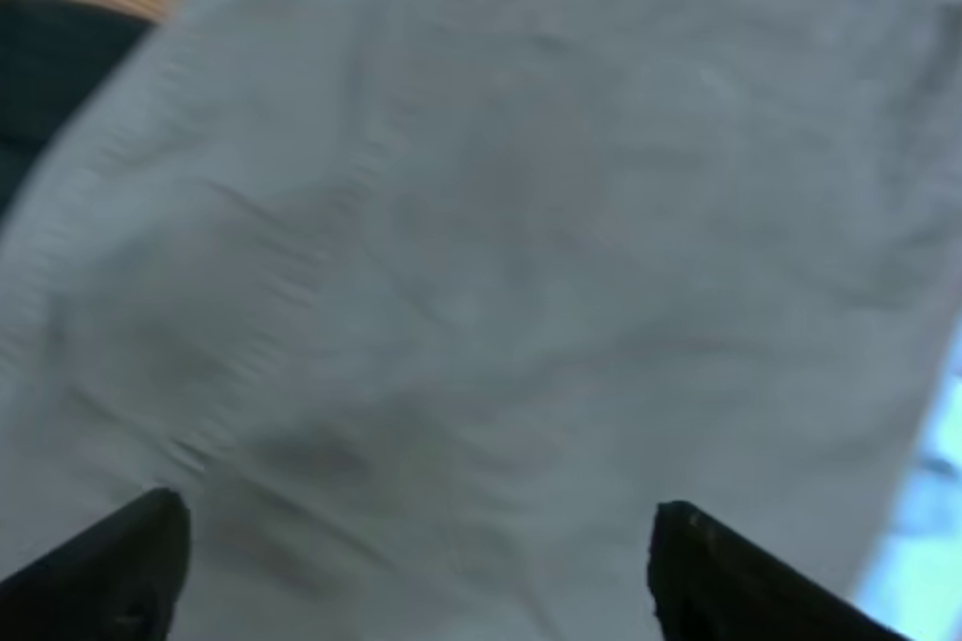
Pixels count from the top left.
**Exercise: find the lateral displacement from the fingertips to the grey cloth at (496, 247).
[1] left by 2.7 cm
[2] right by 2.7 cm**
[2] right by 2.7 cm

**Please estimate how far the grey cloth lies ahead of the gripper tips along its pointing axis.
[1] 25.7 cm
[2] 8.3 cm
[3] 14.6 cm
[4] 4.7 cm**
[3] 14.6 cm

